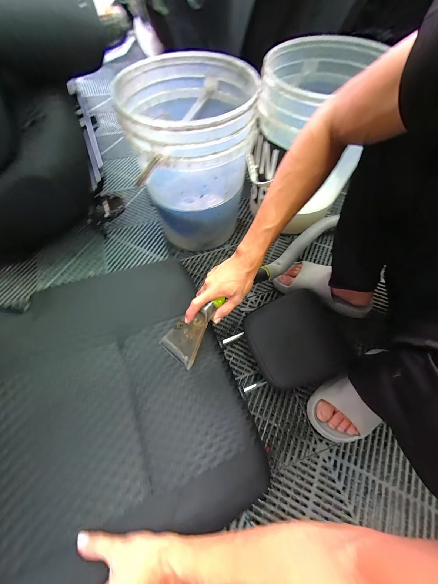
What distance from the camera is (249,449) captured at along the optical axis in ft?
1.327

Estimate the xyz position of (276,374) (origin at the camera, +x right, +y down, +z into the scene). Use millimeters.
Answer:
(121, 176, 448)

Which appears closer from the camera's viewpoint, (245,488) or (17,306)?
(245,488)

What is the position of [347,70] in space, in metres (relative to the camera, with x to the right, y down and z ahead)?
(0.337, -0.579, 0.583)

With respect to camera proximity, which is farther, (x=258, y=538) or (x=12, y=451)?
(x=12, y=451)

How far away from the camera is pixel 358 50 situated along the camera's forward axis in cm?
54.0

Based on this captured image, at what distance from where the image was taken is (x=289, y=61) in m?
0.555

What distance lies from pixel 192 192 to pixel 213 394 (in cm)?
45.7

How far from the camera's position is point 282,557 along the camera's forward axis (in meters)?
0.226

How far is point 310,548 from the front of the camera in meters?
0.222

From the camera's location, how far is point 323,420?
46.5cm

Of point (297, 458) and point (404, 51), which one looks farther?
point (297, 458)

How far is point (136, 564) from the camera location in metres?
0.277

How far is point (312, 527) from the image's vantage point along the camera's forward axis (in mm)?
238

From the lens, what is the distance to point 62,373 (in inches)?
16.01

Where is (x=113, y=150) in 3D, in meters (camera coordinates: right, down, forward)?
(-0.465, -0.618, 0.937)

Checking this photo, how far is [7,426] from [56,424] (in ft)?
0.266

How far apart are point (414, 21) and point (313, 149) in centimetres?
80.4

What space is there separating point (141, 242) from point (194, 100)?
42.3 centimetres

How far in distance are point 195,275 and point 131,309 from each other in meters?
0.250

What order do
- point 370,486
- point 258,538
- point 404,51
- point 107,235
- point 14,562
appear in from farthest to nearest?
1. point 107,235
2. point 370,486
3. point 14,562
4. point 258,538
5. point 404,51

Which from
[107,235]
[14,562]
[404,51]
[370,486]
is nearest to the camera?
[404,51]

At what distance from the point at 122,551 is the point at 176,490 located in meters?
0.095
